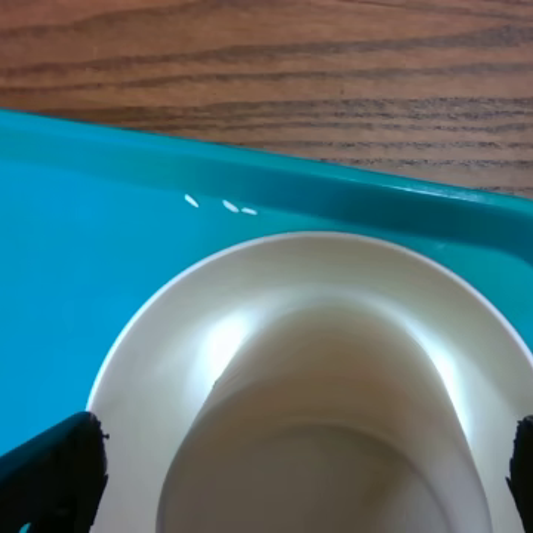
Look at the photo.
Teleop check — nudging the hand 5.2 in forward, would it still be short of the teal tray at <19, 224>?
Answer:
No
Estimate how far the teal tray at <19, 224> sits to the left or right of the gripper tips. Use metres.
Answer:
In the left-right direction, the teal tray at <19, 224> is displaced from the claw by 0.106 m left.
